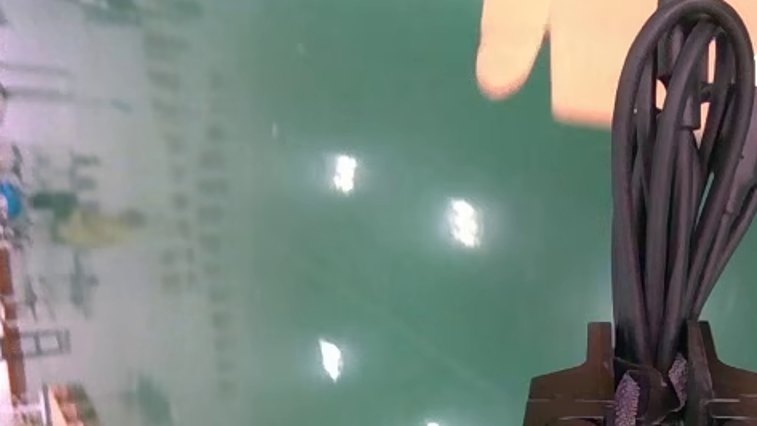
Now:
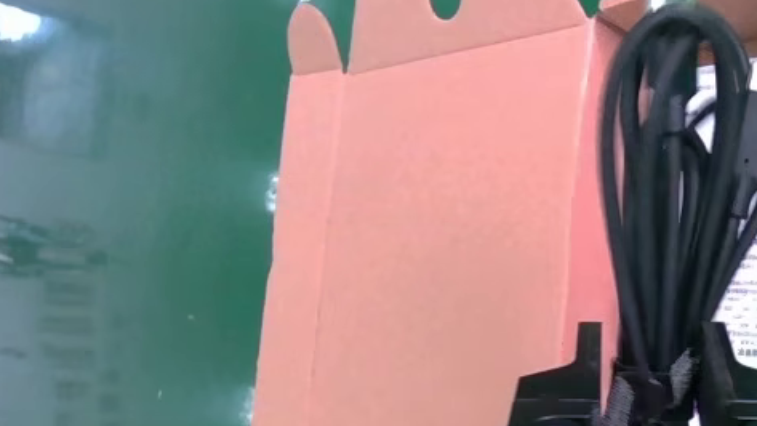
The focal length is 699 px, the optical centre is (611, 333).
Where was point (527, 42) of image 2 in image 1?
out of view
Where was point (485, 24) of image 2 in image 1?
out of view
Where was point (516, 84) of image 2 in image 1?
out of view
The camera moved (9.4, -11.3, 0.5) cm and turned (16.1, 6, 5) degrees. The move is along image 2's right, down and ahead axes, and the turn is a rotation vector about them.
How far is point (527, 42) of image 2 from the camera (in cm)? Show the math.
Same point in image 1: out of view, so can't triangulate
Estimated depth ≈ 34.7 cm
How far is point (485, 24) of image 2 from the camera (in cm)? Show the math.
Same point in image 1: out of view, so can't triangulate
Estimated depth ≈ 36.1 cm
